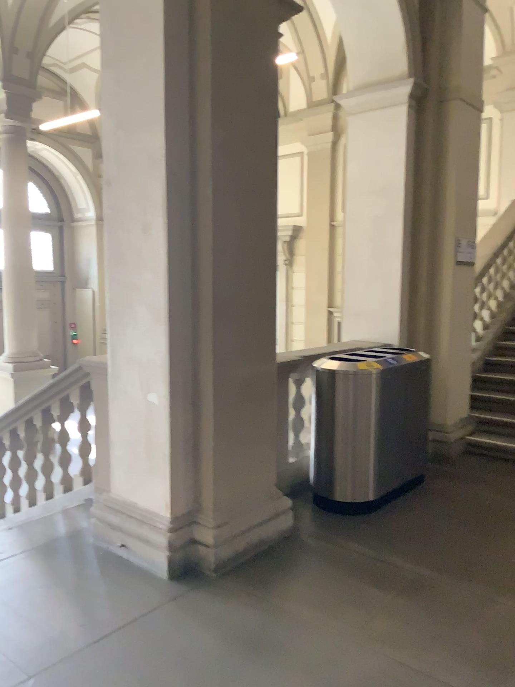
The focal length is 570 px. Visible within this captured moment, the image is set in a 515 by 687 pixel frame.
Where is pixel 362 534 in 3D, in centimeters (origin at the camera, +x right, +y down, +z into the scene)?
(65, 122, 351)

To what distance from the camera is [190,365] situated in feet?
10.2

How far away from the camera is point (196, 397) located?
3121mm

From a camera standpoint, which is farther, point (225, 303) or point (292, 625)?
point (225, 303)

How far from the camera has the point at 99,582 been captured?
115 inches

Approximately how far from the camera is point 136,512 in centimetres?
324

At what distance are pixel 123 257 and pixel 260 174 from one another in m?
0.90

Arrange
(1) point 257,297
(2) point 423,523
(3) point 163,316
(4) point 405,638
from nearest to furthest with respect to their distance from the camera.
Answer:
(4) point 405,638
(3) point 163,316
(1) point 257,297
(2) point 423,523

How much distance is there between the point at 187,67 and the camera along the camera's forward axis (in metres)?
2.97

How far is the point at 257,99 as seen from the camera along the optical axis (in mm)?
3168

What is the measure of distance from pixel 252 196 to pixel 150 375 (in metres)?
1.14

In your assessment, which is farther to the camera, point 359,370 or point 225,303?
point 359,370

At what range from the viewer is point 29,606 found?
2.70m

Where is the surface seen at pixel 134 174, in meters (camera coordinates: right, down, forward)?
(-0.65, -0.86, 3.05)

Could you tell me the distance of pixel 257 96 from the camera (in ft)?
10.4

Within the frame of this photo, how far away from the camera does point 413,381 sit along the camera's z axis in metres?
4.09

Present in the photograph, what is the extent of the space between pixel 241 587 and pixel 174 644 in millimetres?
536

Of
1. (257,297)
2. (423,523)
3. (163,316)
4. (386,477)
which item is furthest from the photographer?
(386,477)

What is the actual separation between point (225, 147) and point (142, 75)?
56cm

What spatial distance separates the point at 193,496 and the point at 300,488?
1.32m

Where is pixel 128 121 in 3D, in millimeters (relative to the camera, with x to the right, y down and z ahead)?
(-679, -1145, 3031)

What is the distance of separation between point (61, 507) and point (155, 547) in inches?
45.3

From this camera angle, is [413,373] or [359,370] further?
[413,373]
